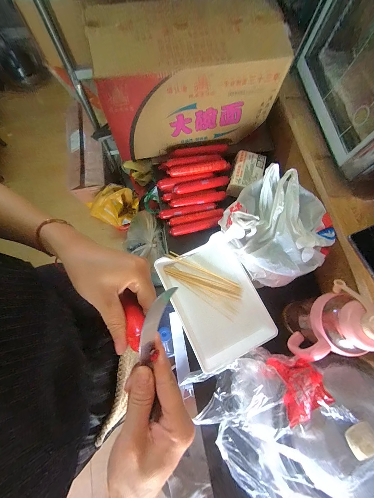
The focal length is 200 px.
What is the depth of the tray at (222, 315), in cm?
54.3
